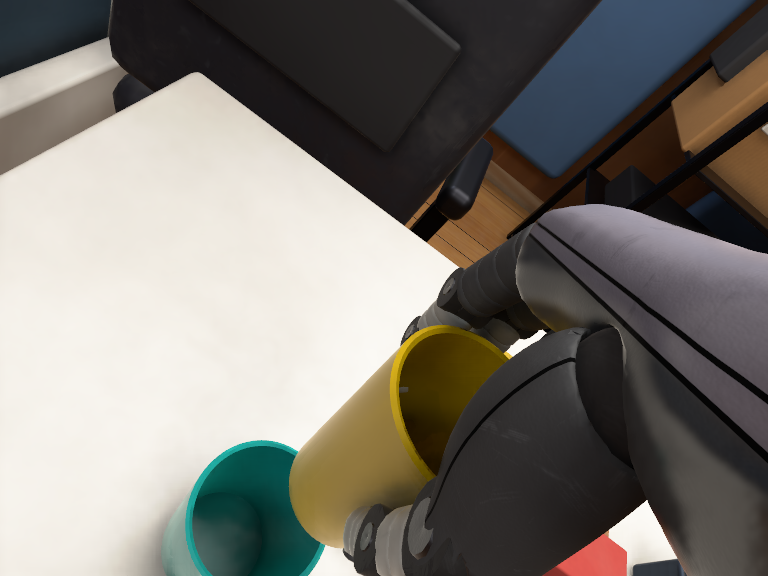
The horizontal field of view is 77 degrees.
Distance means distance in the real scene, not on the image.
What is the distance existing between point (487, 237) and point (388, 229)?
1.64 metres

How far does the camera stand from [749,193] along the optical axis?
4.313 ft

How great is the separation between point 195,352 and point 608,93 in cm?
189.9

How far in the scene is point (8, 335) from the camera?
0.952ft

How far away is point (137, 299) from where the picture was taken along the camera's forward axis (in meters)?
0.34

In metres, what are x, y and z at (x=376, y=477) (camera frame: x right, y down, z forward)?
(-0.002, 0.053, 0.136)

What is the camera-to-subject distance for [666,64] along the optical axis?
167.7cm

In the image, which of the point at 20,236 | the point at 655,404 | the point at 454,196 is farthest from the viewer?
the point at 454,196

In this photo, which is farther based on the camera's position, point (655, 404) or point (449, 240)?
point (449, 240)

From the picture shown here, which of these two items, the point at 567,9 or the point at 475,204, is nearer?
the point at 567,9

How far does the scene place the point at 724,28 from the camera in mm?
1579

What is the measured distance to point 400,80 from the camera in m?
0.52

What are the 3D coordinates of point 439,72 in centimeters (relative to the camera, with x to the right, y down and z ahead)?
(5.8, -22.4, 50.5)

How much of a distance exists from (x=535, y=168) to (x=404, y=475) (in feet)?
7.54

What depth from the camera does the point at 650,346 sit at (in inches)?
2.47

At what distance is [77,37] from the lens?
2.868 ft

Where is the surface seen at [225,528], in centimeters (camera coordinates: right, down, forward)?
(-9.3, 14.2, 28.7)

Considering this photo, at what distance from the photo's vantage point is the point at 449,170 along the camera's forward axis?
0.61 meters

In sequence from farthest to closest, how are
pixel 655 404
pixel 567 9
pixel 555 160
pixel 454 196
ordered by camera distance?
pixel 555 160, pixel 454 196, pixel 567 9, pixel 655 404

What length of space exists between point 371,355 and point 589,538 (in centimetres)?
34.6

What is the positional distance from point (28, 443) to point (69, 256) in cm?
12.7

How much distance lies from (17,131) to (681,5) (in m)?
1.85
